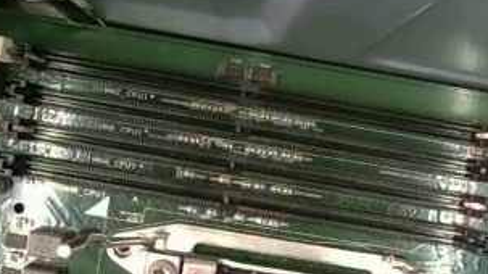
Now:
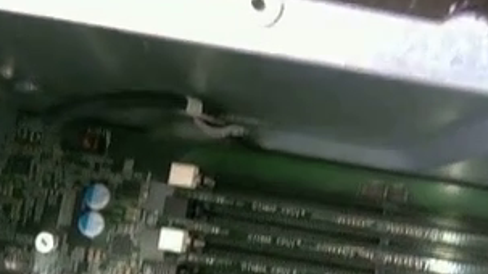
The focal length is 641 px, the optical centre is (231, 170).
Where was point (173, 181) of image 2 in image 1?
out of view
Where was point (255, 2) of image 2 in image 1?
out of view
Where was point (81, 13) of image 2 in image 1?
out of view
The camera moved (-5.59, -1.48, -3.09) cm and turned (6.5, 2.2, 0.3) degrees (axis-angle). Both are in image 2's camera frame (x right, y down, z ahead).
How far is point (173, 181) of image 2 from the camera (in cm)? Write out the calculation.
In image 1: out of view, so can't triangulate
Depth: about 20.1 cm
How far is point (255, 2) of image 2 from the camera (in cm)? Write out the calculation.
In image 1: out of view, so can't triangulate
Depth: about 7.0 cm
